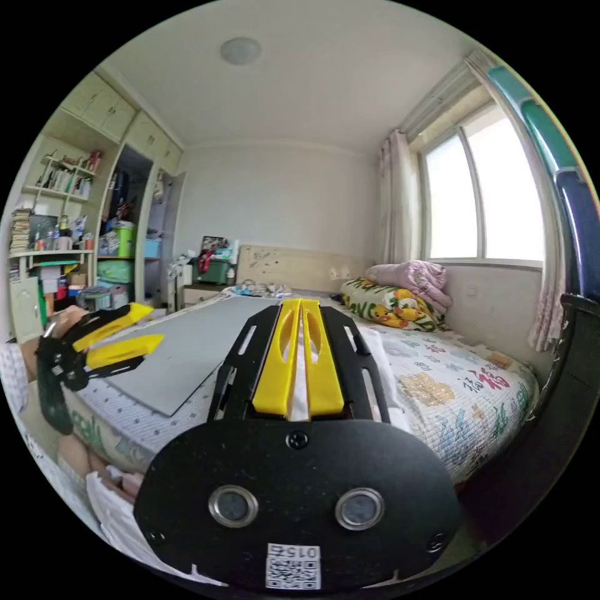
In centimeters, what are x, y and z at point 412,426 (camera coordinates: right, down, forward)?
(27.1, 29.6, 31.9)

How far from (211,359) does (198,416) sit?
0.854 ft

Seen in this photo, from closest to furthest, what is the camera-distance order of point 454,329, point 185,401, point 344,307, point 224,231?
point 185,401, point 454,329, point 344,307, point 224,231

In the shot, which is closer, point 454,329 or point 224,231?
point 454,329

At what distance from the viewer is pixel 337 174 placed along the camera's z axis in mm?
2472

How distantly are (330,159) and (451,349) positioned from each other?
10.592 feet

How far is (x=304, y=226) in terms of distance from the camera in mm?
2634

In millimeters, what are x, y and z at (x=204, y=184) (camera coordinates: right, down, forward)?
(-1648, -2052, 2344)

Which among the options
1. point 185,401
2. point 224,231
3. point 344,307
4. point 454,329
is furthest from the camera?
point 224,231

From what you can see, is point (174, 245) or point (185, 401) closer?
point (185, 401)

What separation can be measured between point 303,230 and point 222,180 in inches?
65.14

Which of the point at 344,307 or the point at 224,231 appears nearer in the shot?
the point at 344,307

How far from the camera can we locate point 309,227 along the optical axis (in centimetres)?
264.0

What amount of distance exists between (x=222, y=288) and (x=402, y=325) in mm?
2160

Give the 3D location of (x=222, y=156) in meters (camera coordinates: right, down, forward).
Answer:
(-1.388, -2.628, 2.291)

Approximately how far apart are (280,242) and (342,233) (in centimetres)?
100.9

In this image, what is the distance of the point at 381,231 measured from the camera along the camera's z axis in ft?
7.81

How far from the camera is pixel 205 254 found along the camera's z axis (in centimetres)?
231.0

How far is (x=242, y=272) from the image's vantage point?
2634 mm

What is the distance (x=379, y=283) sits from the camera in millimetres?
1765

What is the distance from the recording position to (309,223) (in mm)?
2628

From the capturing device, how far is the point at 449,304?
131.0 cm

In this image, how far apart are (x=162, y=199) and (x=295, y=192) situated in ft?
7.86
